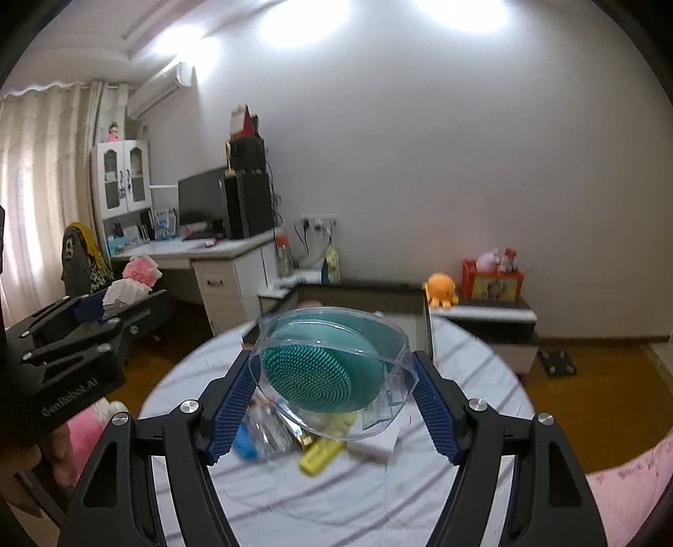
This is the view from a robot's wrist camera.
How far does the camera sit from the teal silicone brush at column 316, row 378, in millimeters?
Depth: 94 millimeters.
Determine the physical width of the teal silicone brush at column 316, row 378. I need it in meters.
The teal silicone brush at column 316, row 378: about 0.048 meters.
